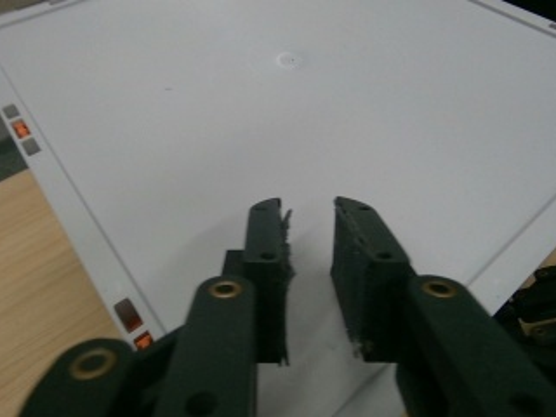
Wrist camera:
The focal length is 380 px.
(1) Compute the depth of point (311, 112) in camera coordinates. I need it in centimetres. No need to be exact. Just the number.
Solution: 16
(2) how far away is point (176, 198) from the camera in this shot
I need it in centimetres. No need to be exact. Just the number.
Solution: 13
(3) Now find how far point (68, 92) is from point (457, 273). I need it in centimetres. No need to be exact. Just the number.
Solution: 17
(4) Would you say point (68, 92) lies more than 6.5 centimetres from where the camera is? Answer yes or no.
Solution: Yes
